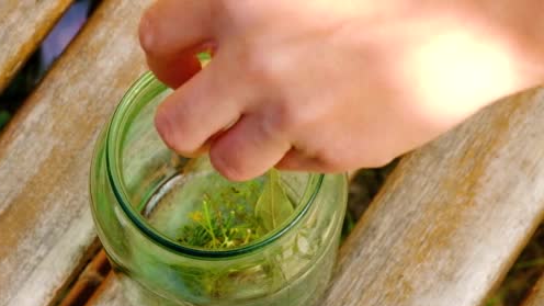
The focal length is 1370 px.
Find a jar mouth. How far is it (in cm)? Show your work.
Position in the image: (142, 221)
Edges: (106, 135), (271, 242)
Size in the image = sqrt((271 - 106)**2 + (242 - 135)**2) = 197 px
Real size ~ 7.7 cm
Distance = focal length * real size / size in the image = 1370 * 7.7 / 197 = 53.5 cm
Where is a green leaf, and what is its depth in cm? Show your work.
Position in the image: (273, 203)
Edges: (272, 229), (274, 169)
Size in the image = sqrt((274 - 272)**2 + (229 - 169)**2) = 60 px
Real size ~ 2.6 cm
Distance = focal length * real size / size in the image = 1370 * 2.6 / 60 = 59.4 cm
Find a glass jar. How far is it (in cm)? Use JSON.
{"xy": [197, 272], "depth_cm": 55.9}
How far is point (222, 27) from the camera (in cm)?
47.0
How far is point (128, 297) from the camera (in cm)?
62.7
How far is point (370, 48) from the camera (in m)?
0.47
